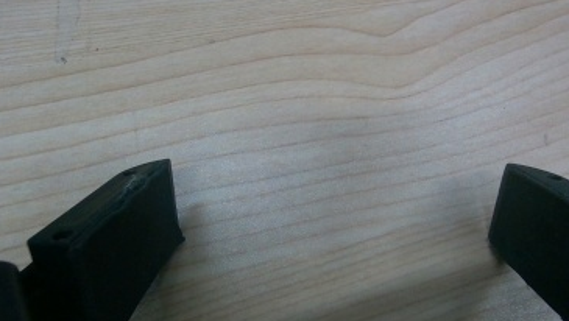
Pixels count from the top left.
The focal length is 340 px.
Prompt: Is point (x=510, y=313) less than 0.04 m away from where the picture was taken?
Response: no

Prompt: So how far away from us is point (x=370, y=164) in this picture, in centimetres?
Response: 10.6

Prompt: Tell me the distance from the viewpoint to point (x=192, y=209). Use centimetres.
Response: 10.3

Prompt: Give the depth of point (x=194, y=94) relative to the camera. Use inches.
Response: 4.8

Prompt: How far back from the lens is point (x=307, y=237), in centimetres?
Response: 9.8

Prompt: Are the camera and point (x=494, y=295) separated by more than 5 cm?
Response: yes

